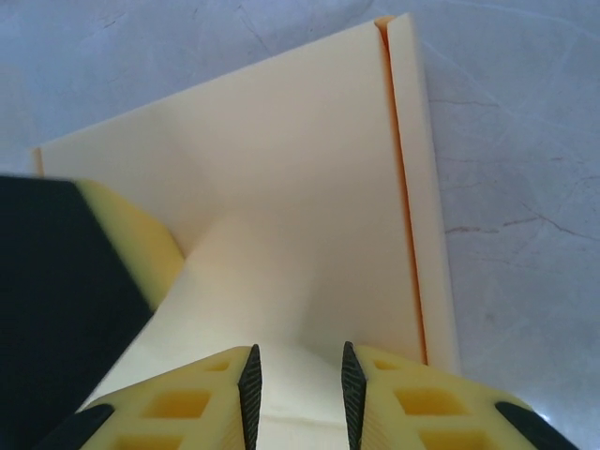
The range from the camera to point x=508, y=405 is 2.4 in.
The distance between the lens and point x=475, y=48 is 4.5 in.
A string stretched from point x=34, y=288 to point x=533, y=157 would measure 5.2 in.
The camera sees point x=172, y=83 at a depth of 6.7 in.
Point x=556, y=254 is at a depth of 4.3 in.
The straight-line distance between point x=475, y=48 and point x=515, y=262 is 2.7 in.
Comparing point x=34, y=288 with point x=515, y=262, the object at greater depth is point x=515, y=262.
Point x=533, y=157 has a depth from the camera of 4.3 in.
